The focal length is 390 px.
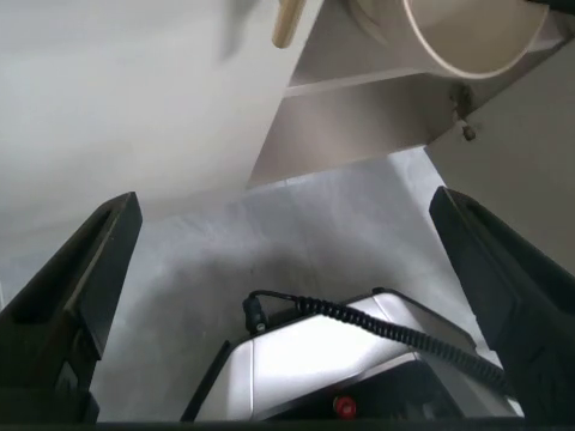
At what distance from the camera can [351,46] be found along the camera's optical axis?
365 millimetres

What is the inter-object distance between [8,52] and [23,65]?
0.010 m

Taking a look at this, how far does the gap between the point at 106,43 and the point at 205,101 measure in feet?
0.297

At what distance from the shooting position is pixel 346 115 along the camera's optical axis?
0.654 meters

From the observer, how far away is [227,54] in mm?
210

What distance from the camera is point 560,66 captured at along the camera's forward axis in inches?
17.68

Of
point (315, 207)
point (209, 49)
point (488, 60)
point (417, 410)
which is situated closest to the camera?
point (209, 49)

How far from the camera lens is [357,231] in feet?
2.500

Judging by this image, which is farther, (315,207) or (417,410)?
(315,207)

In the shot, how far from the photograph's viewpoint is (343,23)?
1.213 feet

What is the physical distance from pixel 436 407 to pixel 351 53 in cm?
45.9

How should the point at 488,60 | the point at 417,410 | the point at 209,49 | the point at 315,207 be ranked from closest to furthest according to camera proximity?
the point at 209,49 < the point at 488,60 < the point at 417,410 < the point at 315,207

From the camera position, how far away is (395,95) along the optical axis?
0.682 meters

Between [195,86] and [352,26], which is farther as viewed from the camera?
[352,26]

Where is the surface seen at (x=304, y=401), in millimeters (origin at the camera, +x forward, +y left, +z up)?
(488, -21, -233)

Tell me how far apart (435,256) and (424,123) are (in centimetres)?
29.0

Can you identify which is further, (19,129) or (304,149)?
(304,149)

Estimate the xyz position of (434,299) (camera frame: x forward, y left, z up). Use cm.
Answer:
(81.3, -29.6, -17.2)

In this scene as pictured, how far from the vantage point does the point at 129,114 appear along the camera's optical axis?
0.760 feet

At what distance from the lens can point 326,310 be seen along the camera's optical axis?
0.502 metres

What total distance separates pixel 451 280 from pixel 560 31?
0.519 metres

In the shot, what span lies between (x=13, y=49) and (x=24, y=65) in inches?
0.42

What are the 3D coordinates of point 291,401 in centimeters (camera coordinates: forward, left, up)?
(48.3, -0.5, -23.1)
